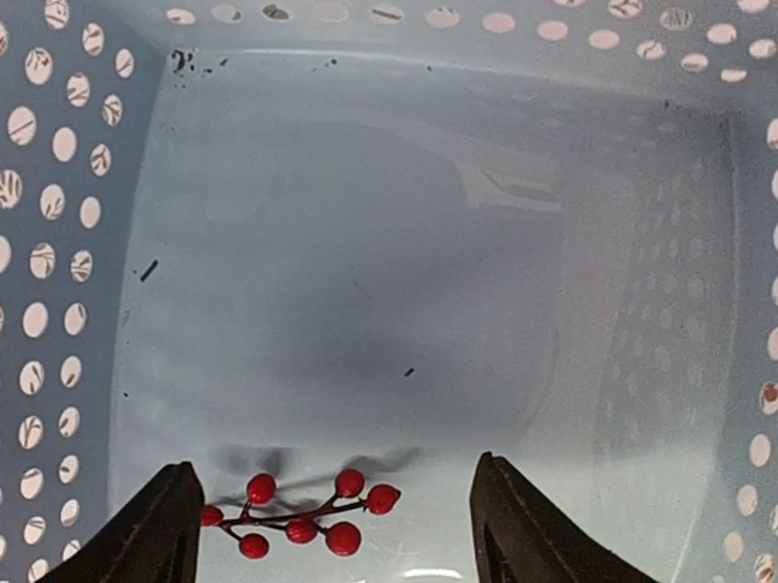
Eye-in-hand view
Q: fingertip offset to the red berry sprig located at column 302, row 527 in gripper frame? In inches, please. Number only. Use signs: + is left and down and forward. 0.3, 1.6, 0.5
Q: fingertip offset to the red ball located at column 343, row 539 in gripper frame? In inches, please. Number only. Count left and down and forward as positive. -0.1, 1.6, 0.4
